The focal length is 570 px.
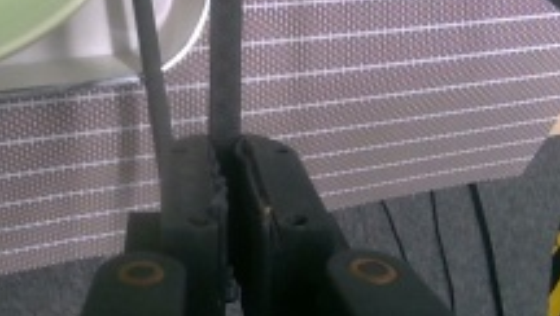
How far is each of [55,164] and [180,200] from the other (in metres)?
0.121

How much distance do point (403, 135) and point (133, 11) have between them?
12.8cm

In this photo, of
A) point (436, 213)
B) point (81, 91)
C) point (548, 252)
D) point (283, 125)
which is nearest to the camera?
point (81, 91)

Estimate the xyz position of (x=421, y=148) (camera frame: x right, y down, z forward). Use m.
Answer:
(0.060, -0.004, 0.262)

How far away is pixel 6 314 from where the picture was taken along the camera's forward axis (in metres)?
0.810

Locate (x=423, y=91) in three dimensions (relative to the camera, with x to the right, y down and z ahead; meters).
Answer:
(0.056, -0.027, 0.241)

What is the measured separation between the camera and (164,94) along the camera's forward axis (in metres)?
0.170

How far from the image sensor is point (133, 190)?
20.9cm

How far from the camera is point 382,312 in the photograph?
0.218ft

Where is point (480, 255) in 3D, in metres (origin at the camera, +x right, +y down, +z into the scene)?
(0.378, 0.187, 1.181)

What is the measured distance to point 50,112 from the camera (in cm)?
17.8

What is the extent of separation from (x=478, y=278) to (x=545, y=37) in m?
1.013

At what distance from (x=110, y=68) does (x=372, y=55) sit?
0.333ft

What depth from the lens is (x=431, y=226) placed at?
111.8 centimetres

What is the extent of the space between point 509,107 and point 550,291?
1.139 metres

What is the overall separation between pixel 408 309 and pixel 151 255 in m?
0.032

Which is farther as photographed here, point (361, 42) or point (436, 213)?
point (436, 213)

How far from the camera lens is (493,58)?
0.248 m

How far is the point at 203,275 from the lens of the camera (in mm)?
78

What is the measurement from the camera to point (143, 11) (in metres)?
0.162

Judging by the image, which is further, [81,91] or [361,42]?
[361,42]

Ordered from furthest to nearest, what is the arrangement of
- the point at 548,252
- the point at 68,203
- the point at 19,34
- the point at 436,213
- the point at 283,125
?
the point at 548,252, the point at 436,213, the point at 283,125, the point at 68,203, the point at 19,34

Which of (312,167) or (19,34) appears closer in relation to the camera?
(19,34)
